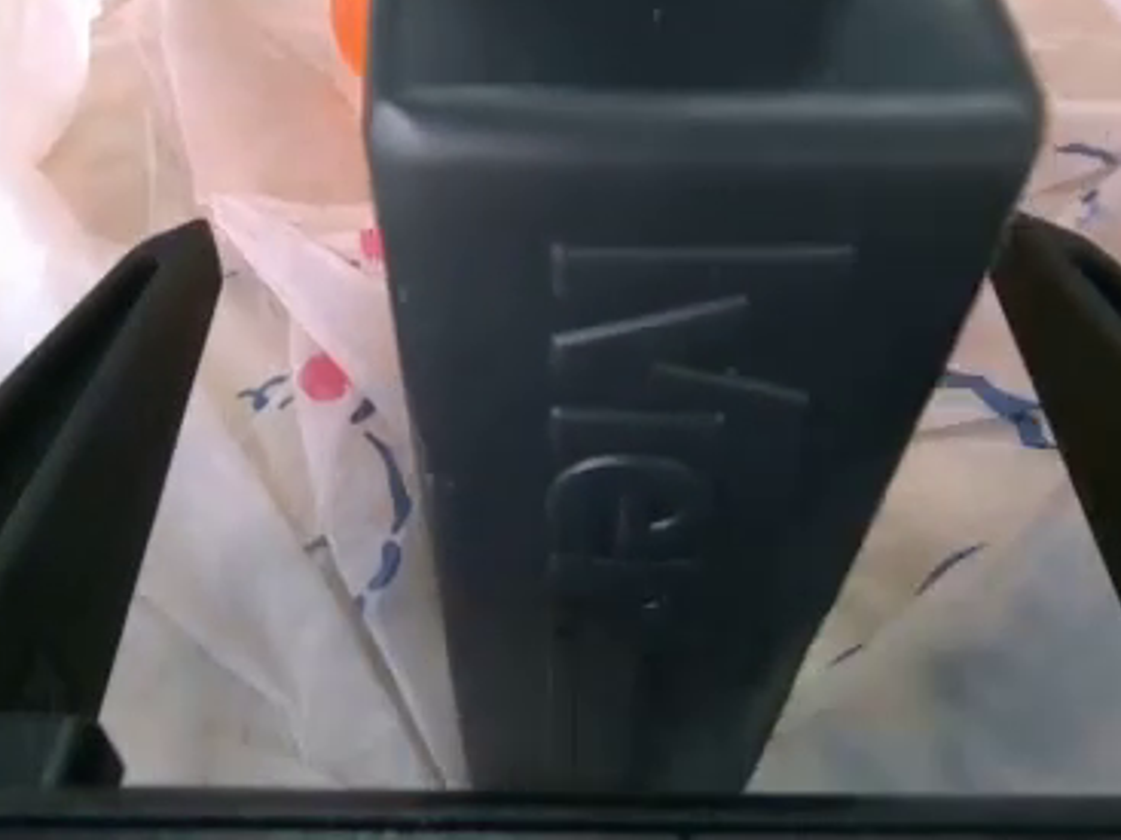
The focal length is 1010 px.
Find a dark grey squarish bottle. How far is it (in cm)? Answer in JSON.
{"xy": [704, 96], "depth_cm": 4.6}
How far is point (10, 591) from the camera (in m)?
0.07
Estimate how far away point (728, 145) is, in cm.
4.6
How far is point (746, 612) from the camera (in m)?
0.07
